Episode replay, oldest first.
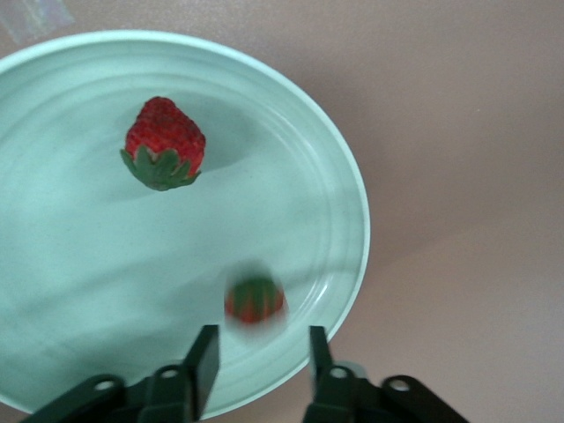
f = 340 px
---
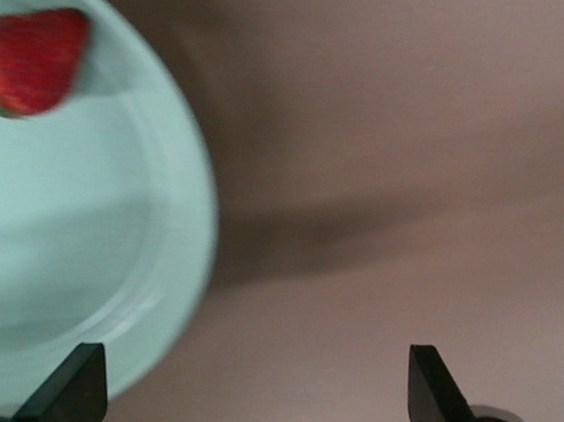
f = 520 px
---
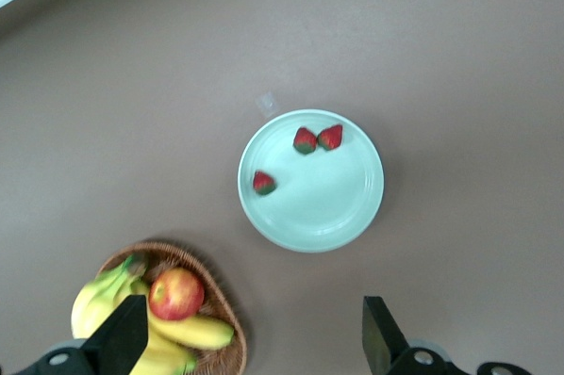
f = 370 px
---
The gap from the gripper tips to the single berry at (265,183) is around 34 centimetres.
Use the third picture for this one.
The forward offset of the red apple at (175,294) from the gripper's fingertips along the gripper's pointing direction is 33 centimetres.
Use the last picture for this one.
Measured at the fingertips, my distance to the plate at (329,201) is 36 centimetres.
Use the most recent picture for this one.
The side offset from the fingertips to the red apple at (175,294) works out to 14 centimetres to the left.
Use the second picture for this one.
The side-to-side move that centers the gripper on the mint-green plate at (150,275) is 4 centimetres to the left.
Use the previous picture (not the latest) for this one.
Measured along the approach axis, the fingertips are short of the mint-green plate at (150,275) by 3 centimetres.
